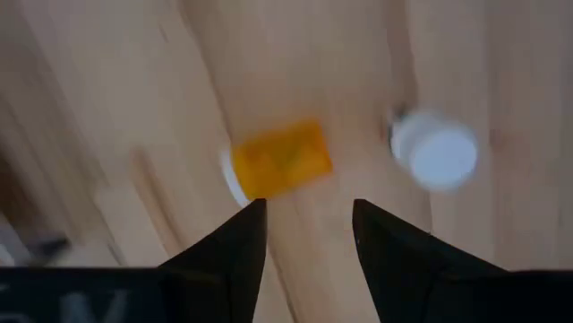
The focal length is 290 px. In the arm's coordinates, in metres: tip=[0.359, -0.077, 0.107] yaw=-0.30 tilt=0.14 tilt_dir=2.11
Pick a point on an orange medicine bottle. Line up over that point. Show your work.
Orange medicine bottle: pixel (282, 160)
Spot straight below the gripper: (317, 159)
Error right in the picture ≈ -0.023 m
Error up in the picture ≈ -0.001 m
Picture right, in the arm's axes = (cos(yaw), sin(yaw)) = (cos(-0.30), sin(-0.30)) = (0.955, -0.296)
Picture up, in the arm's axes = (-sin(yaw), cos(yaw)) = (0.296, 0.955)
Move = error right × picture right + error up × picture up = -0.023 × (0.955, -0.296) + (-0.001) × (0.296, 0.955) = (-0.022, 0.006) m
Goal = tip + move = (0.359, -0.077) + (-0.022, 0.006) = (0.337, -0.071) m
Distance to move = √((-0.022)² + 0.006²) = 0.023 m
Lined up to begin with (within 0.02 m)? 0.023 ≥ 0.02, so no
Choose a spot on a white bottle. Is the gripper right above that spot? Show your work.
White bottle: pixel (436, 152)
Spot straight below the gripper: (317, 159)
Error right in the picture ≈ 0.063 m
Error up in the picture ≈ 0.012 m
Picture right, in the arm's axes = (cos(yaw), sin(yaw)) = (cos(-0.30), sin(-0.30)) = (0.955, -0.296)
Picture up, in the arm's axes = (-sin(yaw), cos(yaw)) = (0.296, 0.955)
Move = error right × picture right + error up × picture up = 0.063 × (0.955, -0.296) + 0.012 × (0.296, 0.955) = (0.064, -0.007) m
Goal = tip + move = (0.359, -0.077) + (0.064, -0.007) = (0.423, -0.084) m
Distance to move = √(0.064² + (-0.007)²) = 0.064 m
Lined up (within 0.02 m)? 0.064 ≥ 0.02, so no
